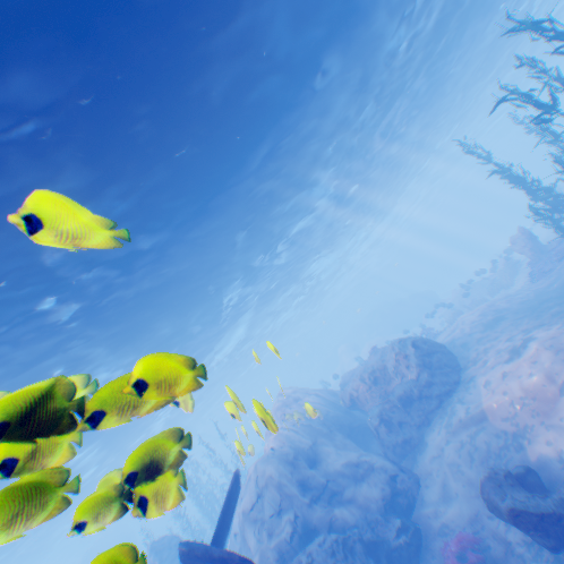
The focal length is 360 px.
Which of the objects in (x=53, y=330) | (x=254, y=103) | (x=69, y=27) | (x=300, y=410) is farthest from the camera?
(x=300, y=410)

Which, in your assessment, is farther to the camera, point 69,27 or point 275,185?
point 275,185

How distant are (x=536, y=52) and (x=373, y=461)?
1785 inches

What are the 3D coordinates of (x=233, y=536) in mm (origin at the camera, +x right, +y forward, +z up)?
(-2275, 17068, -11679)

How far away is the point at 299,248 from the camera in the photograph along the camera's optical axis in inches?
1140

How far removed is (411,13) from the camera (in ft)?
50.7

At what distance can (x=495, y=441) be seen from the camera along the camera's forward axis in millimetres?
11313

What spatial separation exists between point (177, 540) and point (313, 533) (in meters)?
10.9

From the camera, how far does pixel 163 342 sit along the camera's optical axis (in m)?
22.7

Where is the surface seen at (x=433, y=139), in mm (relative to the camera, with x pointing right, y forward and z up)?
(13989, 34216, 13322)

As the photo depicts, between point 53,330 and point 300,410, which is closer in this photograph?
point 53,330

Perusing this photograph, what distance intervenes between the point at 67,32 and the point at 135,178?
14.7 ft

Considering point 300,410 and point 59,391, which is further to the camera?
point 300,410

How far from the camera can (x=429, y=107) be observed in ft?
86.8

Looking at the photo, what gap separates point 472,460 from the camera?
11.7m

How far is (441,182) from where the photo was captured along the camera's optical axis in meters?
57.8

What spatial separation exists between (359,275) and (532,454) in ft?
200

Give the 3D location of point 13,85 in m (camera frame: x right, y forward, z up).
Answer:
(-5.35, 6.74, 3.91)

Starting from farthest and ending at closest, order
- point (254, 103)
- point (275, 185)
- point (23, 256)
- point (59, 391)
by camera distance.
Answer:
point (275, 185) > point (254, 103) > point (23, 256) > point (59, 391)

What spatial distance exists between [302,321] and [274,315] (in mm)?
20044

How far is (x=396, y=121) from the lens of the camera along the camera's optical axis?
23815 mm

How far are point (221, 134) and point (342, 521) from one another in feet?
44.7

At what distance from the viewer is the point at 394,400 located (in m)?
15.8
